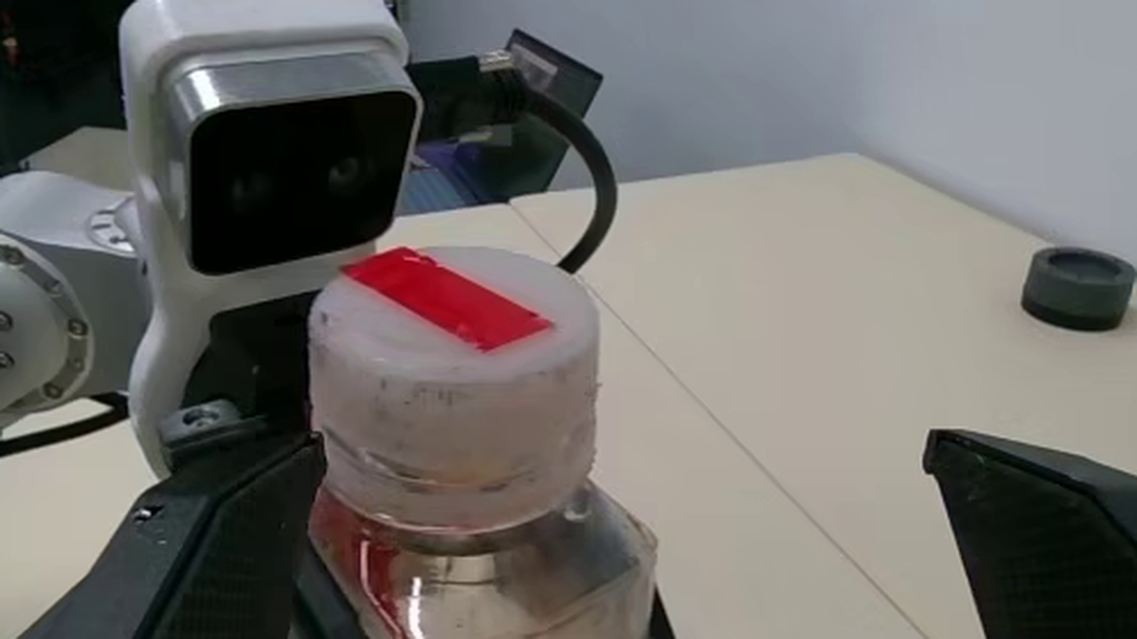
Let me know whether the cap located at (453, 421) exceeds 0.07 m in width. Yes or no? No
Compute the depth of the red strip label in camera coordinates. 0.127 m
Give the depth of the cap located at (453, 421) relative to the camera. 0.115 m
